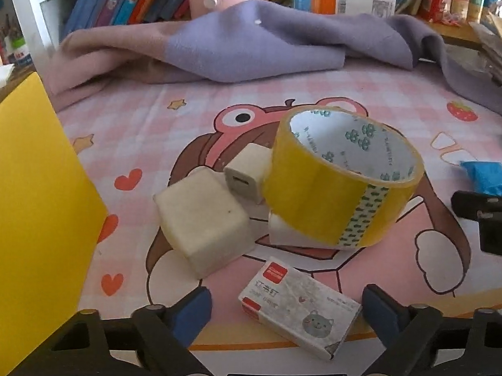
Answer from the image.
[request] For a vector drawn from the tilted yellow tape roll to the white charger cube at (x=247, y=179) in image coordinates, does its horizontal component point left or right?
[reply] left
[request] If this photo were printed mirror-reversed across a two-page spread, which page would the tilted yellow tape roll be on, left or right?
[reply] left
